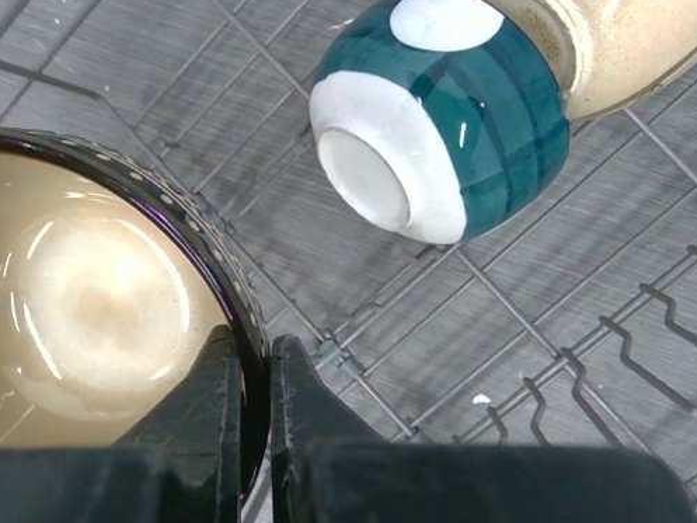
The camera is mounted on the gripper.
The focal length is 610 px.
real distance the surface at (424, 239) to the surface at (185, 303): 14 cm.
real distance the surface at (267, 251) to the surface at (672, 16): 24 cm.
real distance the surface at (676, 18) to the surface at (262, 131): 22 cm.
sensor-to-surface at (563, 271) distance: 37 cm.
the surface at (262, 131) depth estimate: 37 cm.
